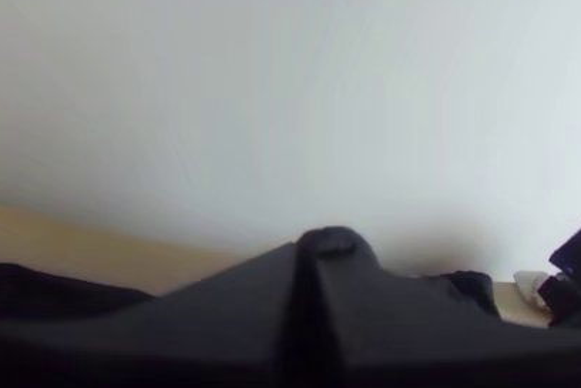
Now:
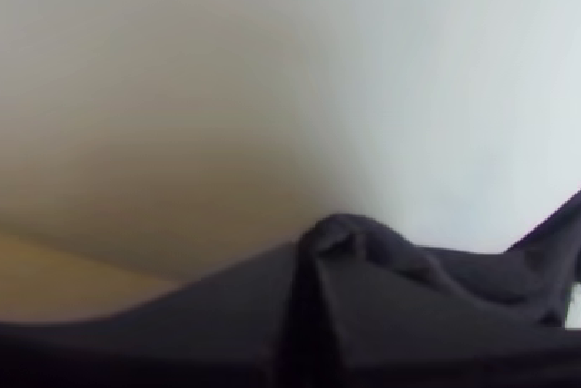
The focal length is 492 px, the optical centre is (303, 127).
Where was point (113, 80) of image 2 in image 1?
[36, 26]
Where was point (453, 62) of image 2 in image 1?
[378, 13]
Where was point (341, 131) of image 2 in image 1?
[262, 79]
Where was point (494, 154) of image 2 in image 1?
[417, 106]
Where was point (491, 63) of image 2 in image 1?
[417, 16]
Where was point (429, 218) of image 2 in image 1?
[350, 168]
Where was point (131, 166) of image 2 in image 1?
[53, 112]
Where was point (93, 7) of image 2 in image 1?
out of view
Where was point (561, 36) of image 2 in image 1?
out of view
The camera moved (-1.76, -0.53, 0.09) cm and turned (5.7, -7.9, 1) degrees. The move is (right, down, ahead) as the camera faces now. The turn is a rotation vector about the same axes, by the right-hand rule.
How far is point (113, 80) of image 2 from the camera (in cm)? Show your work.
Same point in image 1: (36, 26)
Lens distortion: too large to triangulate
Depth by eye ≈ 65.5 cm
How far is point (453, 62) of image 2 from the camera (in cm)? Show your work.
Same point in image 1: (378, 13)
Lens distortion: too large to triangulate
Depth by eye ≈ 75.6 cm
